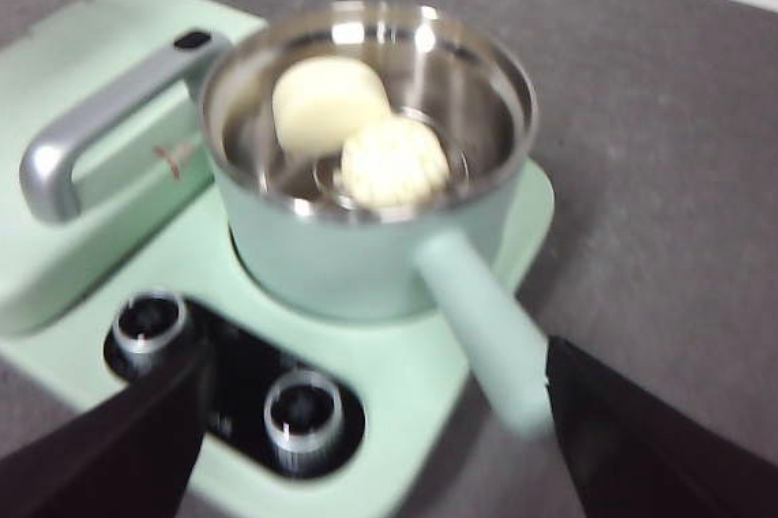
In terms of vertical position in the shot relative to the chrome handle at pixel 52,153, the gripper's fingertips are further down.
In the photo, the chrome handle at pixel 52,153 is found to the left of the gripper.
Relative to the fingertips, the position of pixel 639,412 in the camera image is lower.
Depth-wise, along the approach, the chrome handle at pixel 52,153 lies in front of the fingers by 0.169 m.
